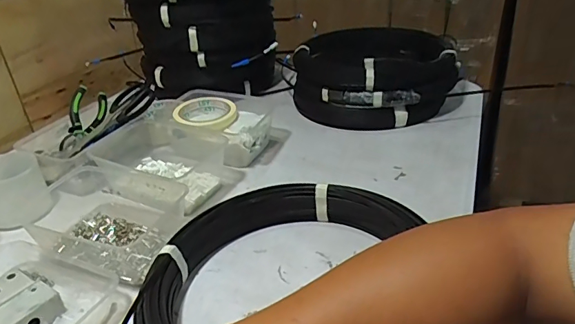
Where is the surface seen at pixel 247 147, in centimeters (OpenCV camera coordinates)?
(-6.1, -2.2, 66.0)

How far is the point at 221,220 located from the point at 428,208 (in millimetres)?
263

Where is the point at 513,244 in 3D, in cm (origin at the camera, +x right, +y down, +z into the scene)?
(15.9, 5.8, 30.9)

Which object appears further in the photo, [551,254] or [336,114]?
[336,114]

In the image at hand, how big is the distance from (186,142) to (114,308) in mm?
301

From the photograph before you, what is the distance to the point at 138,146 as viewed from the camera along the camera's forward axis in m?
0.74

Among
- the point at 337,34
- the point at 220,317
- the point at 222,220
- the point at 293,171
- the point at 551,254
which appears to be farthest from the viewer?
the point at 337,34

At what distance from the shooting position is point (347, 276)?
0.33 metres

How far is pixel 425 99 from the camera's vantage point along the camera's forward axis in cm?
71.2

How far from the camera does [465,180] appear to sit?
0.59 meters

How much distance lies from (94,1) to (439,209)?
883 mm

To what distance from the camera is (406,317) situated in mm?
299

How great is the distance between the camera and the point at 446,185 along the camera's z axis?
58.9 cm

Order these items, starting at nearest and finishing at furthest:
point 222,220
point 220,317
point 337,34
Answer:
point 220,317 < point 222,220 < point 337,34

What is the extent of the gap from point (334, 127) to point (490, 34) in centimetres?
88.2

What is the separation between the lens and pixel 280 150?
717 millimetres

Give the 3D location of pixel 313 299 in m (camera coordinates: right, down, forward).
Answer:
(0.019, 0.099, 0.316)

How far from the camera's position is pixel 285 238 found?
530 mm

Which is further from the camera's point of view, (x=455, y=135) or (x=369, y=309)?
(x=455, y=135)

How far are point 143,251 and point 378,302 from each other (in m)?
0.31

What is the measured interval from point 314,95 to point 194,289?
0.41 m

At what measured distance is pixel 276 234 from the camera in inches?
21.30

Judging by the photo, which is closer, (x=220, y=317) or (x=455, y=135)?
(x=220, y=317)
